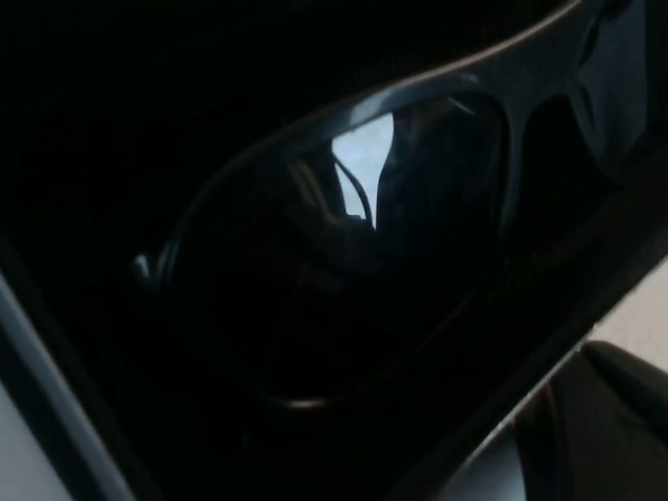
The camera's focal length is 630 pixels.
Input: What's the camera depth reading for the point at (639, 396)?
Output: 89 mm
Input: Tell me how much more distant the point at (636, 316) is than the point at (657, 435).
Output: 59 mm
Input: So how far away from us is the point at (590, 437) in this picture?
Output: 76 mm
Input: Could you estimate how far the point at (603, 449) is from the camera?
Output: 73 mm
